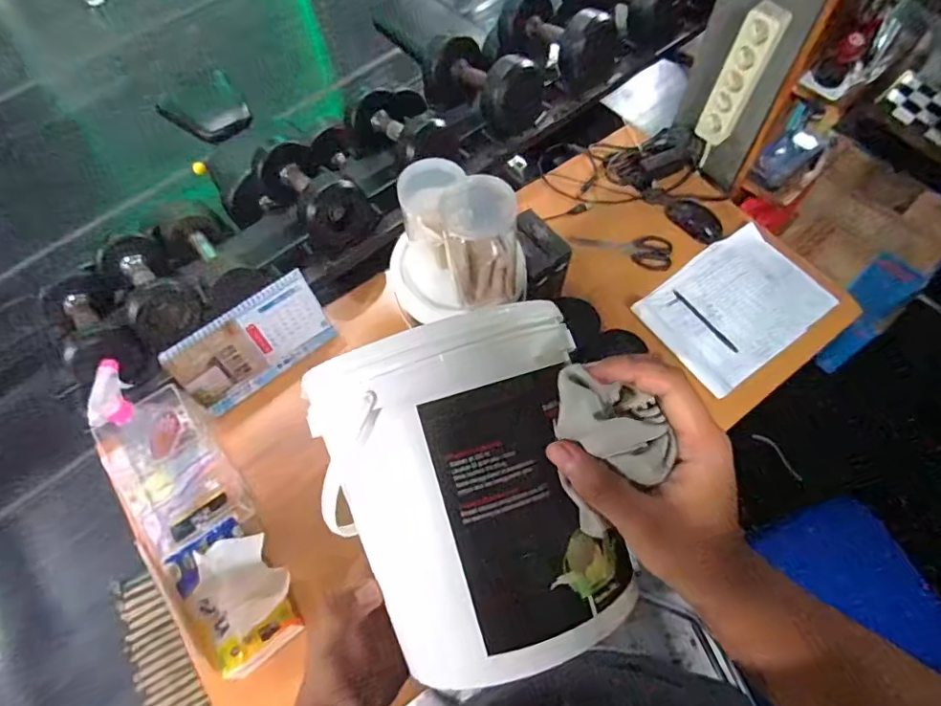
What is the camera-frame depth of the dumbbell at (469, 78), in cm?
117.2
